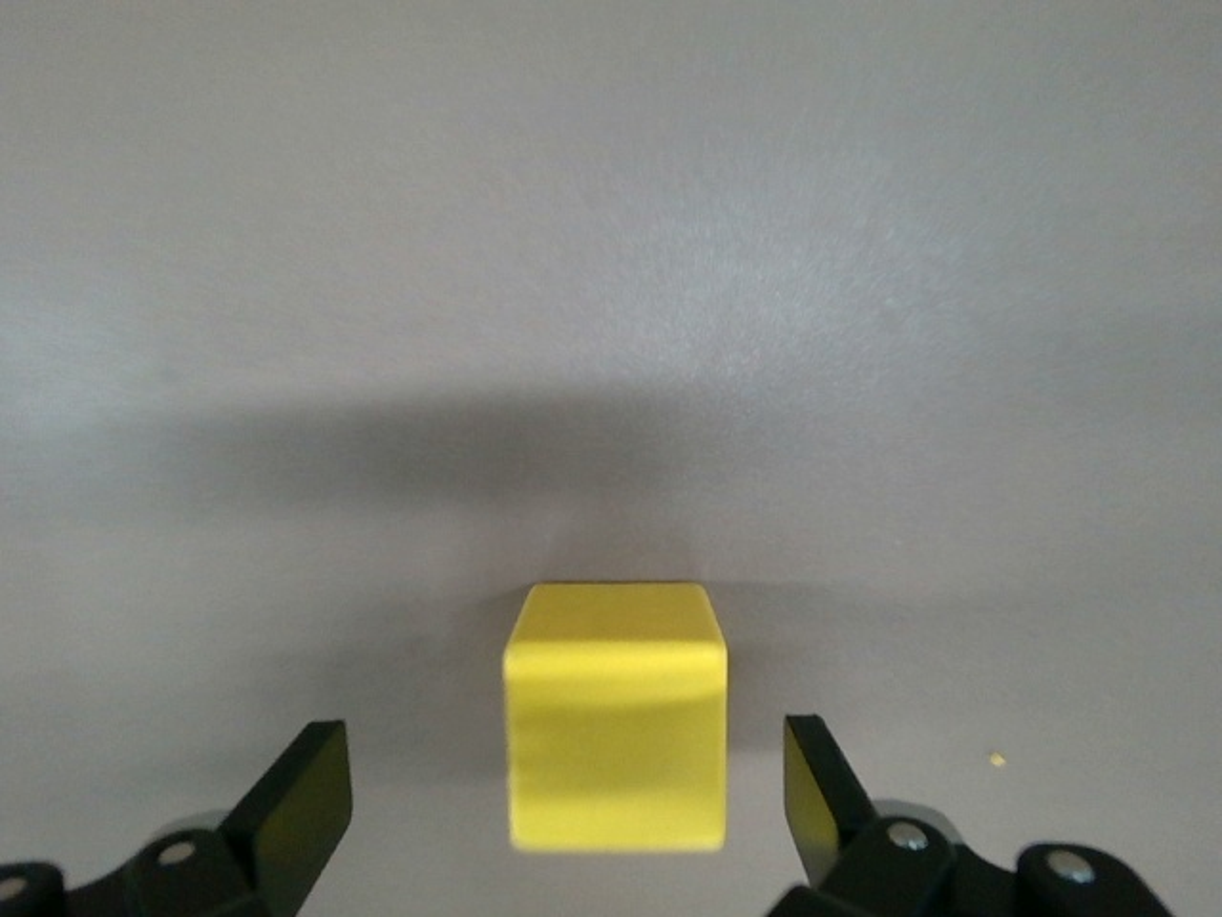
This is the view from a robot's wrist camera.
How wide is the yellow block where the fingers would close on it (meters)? Approx. 0.047 meters.
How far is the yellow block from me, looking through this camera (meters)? Approx. 0.158 meters.
